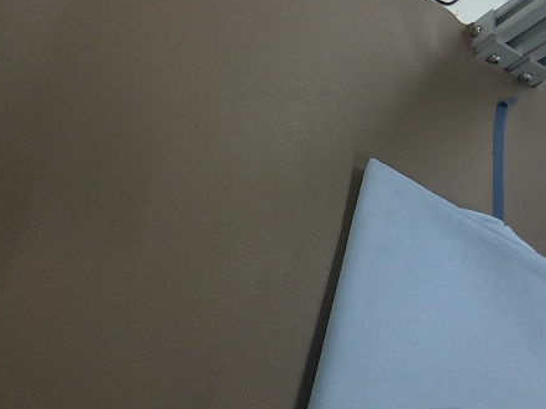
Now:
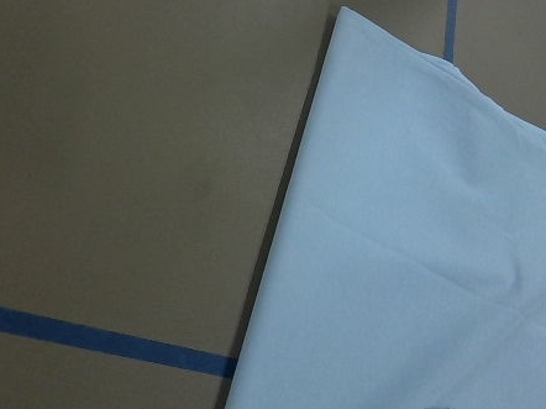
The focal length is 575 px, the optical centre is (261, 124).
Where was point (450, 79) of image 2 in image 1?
[502, 238]
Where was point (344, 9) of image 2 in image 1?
[372, 161]
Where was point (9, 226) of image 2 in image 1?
out of view
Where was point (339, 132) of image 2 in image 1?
[372, 315]
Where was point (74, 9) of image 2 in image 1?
[53, 176]
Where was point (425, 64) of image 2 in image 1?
[472, 221]
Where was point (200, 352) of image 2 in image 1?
out of view
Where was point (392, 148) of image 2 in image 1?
[438, 332]
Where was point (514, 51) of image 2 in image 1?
out of view
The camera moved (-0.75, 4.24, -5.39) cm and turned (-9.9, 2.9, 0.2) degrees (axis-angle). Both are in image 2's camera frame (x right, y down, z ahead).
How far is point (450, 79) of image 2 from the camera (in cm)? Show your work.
In image 1: (502, 238)
Lens distortion: small
With the camera's turn undone = (502, 238) rotated by (9.9, -2.9, -0.2) degrees = (465, 135)
Disparity in y = 135 - 79 = 56 px
Pixels from centre = 135 - 124 = 11 px
Depth = (focal length * move down - pixels from centre * move ahead) / disparity = (575 * 4.24 - 11 * (-5.39)) / 56 = (2438 - (-59.29)) / 56 = 2497.29 / 56 = 44.6 cm
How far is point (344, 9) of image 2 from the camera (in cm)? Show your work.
In image 1: (372, 161)
Lens distortion: small
With the camera's turn undone = (372, 161) rotated by (9.9, -2.9, -0.2) degrees = (342, 61)
Disparity in y = 61 - 9 = 52 px
Pixels from centre = 61 - 124 = -63 px
Depth = (focal length * move down - pixels from centre * move ahead) / disparity = (575 * 4.24 - (-63) * (-5.39)) / 52 = (2438 - 339.57) / 52 = 2098.43 / 52 = 40.4 cm
